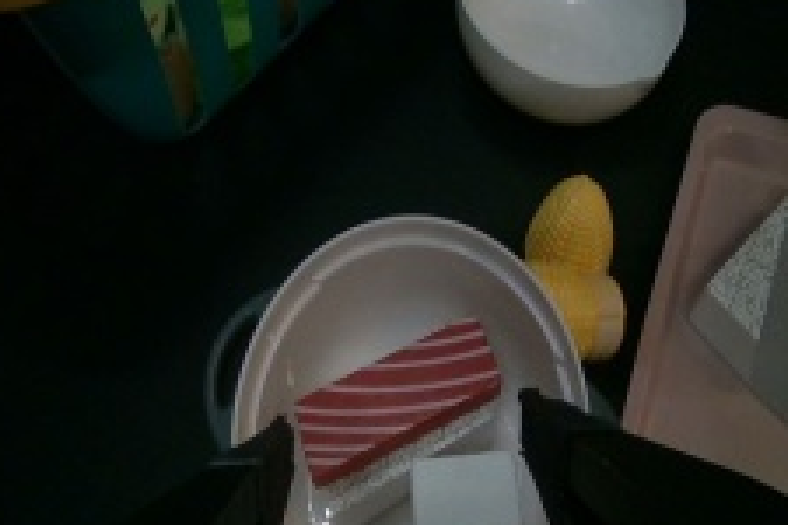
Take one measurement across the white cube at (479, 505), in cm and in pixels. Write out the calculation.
True span ≈ 3.4 cm
Edge pixels: (415, 509), (520, 503)
Span in the image = √((520 − 415)² + (509 − 503)²) = 105 px
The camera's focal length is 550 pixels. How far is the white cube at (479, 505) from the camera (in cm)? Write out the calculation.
Distance from the camera = focal length × true span / span in the image = 550 × 3.4 / 105 = 17.8 cm
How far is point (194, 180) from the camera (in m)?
0.271
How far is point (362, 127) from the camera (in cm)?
27.9
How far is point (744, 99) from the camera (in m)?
0.276
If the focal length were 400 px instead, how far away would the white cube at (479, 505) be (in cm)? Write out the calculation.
Distance from the camera = focal length × true span / span in the image = 400 × 3.4 / 105 = 13.0 cm
